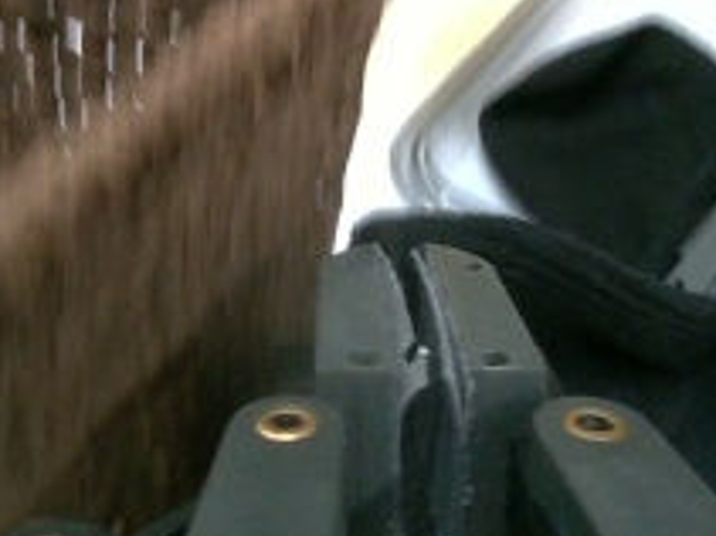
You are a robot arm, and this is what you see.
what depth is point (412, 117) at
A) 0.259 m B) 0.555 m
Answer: A) 0.259 m
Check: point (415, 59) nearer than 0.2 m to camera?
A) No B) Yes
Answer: A) No
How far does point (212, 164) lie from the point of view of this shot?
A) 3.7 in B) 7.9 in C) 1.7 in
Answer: A) 3.7 in
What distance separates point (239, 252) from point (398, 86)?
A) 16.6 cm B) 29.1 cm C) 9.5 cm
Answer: A) 16.6 cm
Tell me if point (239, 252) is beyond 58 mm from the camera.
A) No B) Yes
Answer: B) Yes
